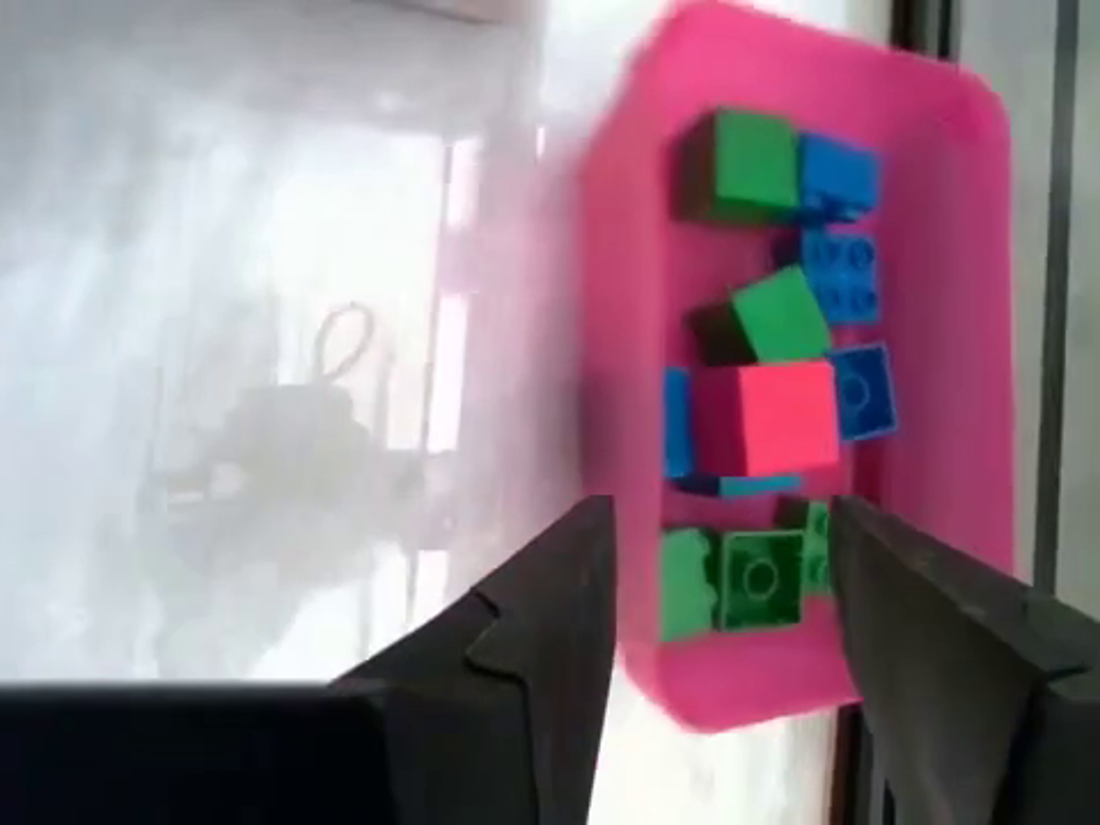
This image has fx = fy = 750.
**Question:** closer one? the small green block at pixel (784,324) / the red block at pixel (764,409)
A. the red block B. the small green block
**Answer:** A.

